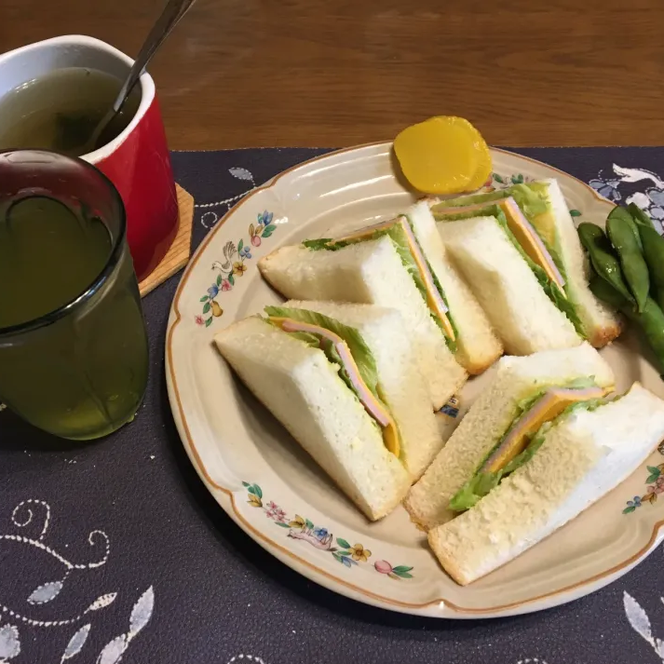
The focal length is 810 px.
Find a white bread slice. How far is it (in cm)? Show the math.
Pixel: (554, 483)
Opposite edges: (444, 567), (662, 401)
Span in the image = √((662 - 444)² + (567 - 401)²) = 274 px
True span ≈ 11.9 cm
Depth = focal length · true span / span in the image = 810 · 11.9 / 274 = 35.2 cm
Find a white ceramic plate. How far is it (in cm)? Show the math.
Pixel: (315, 501)
Opposite edges: (173, 300), (657, 542)
Span in the image = √((657 - 173)² + (542 - 300)²) = 541 px
True span ≈ 24.6 cm
Depth = focal length · true span / span in the image = 810 · 24.6 / 541 = 36.8 cm
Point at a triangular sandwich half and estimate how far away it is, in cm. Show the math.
Pixel: (323, 402)
Opposite edges: (252, 317), (401, 499)
Span in the image = √((401 - 252)² + (499 - 317)²) = 235 px
True span ≈ 10.8 cm
Depth = focal length · true span / span in the image = 810 · 10.8 / 235 = 37.2 cm
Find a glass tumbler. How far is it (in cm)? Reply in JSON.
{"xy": [26, 287], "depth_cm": 34.0}
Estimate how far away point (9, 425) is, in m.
0.395
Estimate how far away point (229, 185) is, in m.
0.484
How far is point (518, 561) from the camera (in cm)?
34.6
